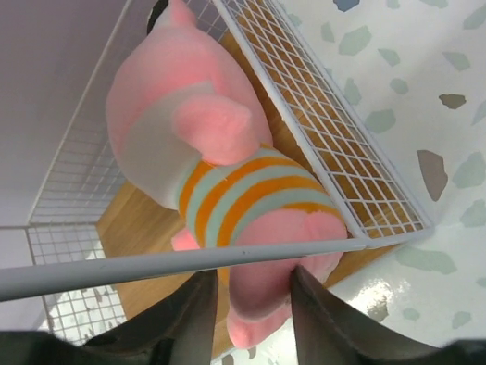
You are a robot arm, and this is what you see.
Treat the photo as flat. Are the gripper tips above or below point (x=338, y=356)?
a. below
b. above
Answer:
b.
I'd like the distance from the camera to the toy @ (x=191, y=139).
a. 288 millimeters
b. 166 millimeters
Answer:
b.
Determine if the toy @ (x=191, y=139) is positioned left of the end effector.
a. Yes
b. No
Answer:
a.
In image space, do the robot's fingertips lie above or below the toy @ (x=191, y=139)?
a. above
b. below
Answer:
b.
